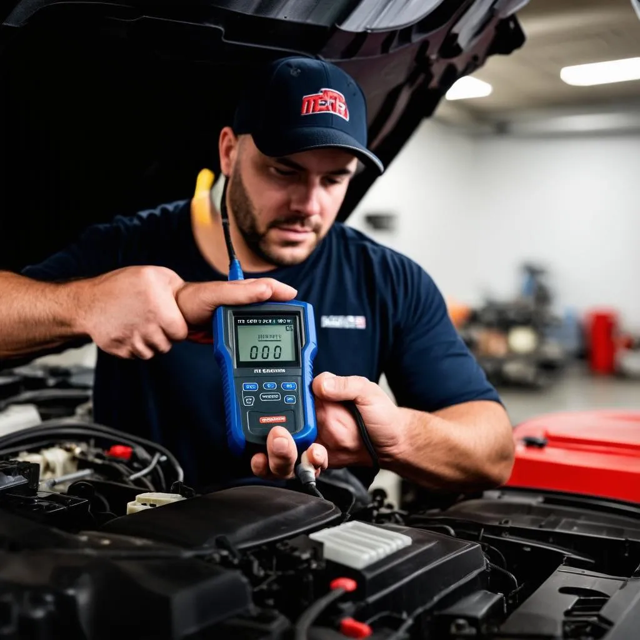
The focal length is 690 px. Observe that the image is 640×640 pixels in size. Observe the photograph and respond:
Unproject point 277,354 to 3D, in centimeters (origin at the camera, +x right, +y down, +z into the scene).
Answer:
(-6, 5, 91)

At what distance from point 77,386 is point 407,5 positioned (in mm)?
1043

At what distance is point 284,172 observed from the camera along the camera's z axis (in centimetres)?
122

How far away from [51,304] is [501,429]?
2.54ft

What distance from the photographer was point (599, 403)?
5.26 m

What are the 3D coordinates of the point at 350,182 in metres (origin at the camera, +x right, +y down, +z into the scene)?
(0.07, -0.31, 1.55)

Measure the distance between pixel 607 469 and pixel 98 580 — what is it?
90 centimetres

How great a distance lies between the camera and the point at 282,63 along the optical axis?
1180 millimetres

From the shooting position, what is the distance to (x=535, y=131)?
731 cm

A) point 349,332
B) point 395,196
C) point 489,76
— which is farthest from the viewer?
point 395,196

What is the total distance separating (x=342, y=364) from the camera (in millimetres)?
1318

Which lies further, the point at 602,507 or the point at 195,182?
the point at 195,182

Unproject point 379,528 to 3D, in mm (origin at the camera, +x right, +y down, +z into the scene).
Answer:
(56, 196, 650)

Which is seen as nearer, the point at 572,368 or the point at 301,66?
the point at 301,66

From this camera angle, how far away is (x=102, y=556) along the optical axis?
1.69 ft

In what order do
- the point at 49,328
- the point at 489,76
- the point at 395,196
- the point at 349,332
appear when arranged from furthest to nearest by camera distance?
the point at 395,196, the point at 489,76, the point at 349,332, the point at 49,328

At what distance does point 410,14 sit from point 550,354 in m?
5.44

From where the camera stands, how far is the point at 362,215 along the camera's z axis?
19.1 ft

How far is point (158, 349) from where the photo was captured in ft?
2.88

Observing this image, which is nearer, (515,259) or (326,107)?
(326,107)

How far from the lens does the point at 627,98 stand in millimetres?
6230

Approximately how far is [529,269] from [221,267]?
6.77 m

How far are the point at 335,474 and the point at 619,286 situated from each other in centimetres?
714
